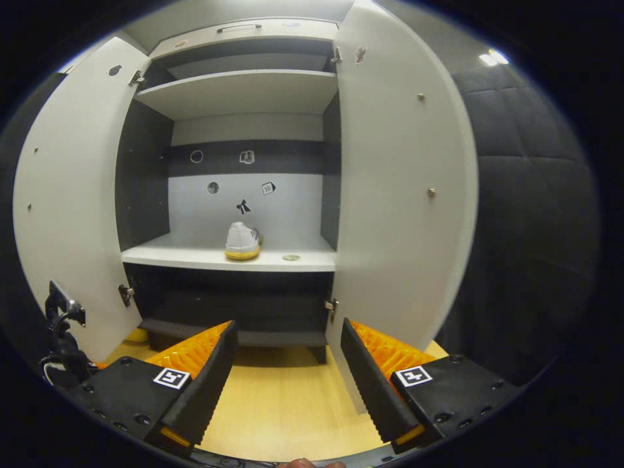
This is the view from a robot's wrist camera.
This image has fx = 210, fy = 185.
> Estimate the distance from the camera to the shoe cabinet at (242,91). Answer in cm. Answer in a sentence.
From the lens, the shoe cabinet at (242,91) is about 37.4 centimeters away.
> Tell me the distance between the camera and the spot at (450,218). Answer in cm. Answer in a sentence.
The camera is separated from the spot at (450,218) by 13.1 centimeters.
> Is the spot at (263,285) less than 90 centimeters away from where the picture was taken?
yes
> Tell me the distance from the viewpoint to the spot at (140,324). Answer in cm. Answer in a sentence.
From where the picture was taken, the spot at (140,324) is about 31.2 centimeters away.
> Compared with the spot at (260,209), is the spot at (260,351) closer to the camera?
yes
